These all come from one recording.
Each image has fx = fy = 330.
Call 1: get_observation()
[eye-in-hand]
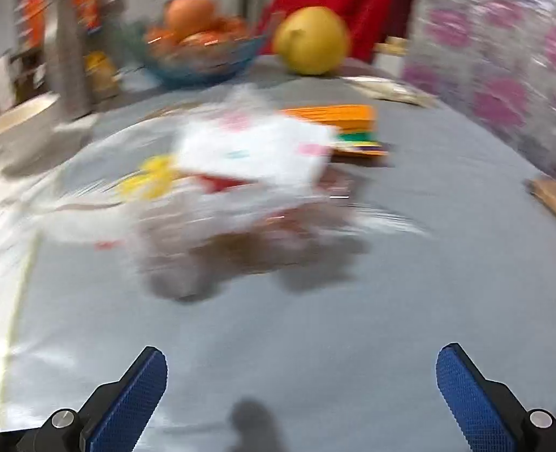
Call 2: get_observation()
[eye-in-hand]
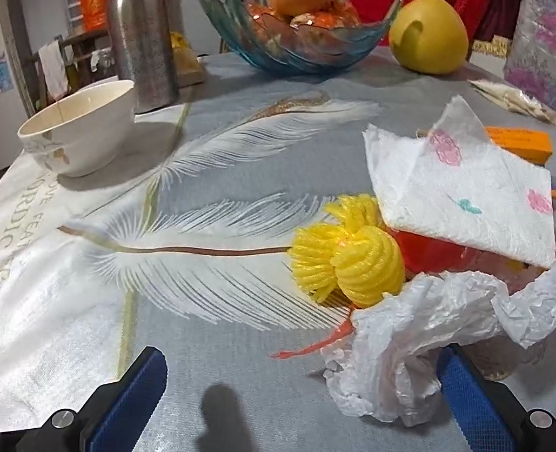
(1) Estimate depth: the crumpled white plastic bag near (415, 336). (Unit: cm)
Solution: Around 9.6 cm.
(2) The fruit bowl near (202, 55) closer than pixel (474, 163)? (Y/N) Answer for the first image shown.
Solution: N
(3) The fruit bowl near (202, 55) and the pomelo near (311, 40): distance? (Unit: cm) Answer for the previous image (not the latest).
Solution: Estimated: 18.4 cm.
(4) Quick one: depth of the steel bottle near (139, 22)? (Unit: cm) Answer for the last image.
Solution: It's about 29.6 cm away.
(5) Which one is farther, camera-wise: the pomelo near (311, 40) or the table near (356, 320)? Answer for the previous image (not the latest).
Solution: The pomelo is the more distant one.
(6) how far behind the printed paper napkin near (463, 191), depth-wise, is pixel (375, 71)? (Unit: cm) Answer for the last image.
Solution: It's 29.5 cm deeper.
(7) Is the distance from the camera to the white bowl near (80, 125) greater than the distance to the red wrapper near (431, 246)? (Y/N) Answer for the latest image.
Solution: Y
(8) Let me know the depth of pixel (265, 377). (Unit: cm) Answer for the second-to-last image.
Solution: About 14.9 cm.
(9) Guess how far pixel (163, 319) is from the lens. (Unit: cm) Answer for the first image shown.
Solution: Its depth is about 17.2 cm.
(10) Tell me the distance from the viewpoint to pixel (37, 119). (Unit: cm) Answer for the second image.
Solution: 25.0 cm from the camera.
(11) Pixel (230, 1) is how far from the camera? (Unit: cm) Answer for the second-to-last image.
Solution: It's about 191.4 cm away.
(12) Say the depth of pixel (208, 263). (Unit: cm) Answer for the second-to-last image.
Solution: Roughly 20.6 cm.
